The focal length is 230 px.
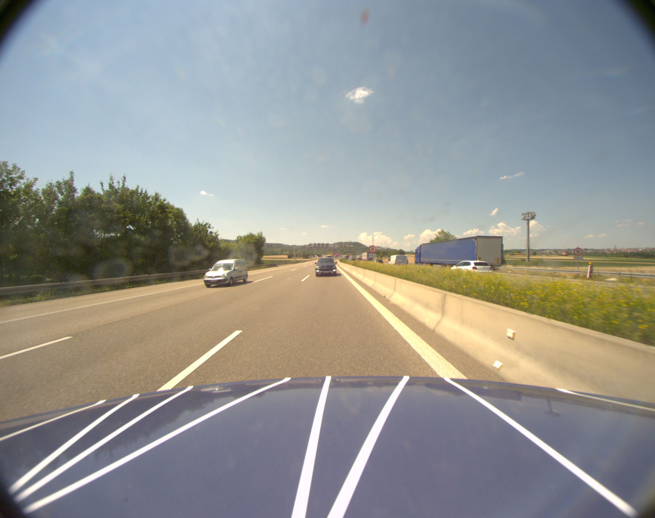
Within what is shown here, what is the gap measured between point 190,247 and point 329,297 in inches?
963

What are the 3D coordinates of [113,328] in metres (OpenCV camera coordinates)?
(-5.73, 1.77, 6.13)

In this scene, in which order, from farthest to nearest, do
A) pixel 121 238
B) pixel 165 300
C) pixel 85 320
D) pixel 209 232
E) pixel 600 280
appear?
pixel 209 232, pixel 121 238, pixel 600 280, pixel 165 300, pixel 85 320

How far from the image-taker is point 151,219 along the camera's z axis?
2310 cm

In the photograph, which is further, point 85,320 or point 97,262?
point 97,262

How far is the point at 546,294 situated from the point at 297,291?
9.84 metres

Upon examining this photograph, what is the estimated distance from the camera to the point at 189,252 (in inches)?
1068

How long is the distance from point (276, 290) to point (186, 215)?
22.3 meters

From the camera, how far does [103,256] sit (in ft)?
54.2

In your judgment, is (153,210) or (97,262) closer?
(97,262)

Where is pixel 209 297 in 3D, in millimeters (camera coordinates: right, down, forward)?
(-5693, 1713, 11014)

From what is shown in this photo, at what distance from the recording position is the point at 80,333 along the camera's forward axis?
18.9 feet

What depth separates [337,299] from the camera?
30.9 ft

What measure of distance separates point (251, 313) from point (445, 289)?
5.75m

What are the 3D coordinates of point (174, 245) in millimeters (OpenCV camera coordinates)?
(-16930, -1712, 25243)

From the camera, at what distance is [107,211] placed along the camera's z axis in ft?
57.5

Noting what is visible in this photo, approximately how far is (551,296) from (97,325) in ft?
34.7

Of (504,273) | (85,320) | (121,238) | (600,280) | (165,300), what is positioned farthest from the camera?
(121,238)

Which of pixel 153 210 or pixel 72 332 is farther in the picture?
pixel 153 210

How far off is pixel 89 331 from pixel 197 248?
28352 mm

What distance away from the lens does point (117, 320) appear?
22.9ft

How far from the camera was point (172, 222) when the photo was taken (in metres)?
26.7

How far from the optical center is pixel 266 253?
62.0 m
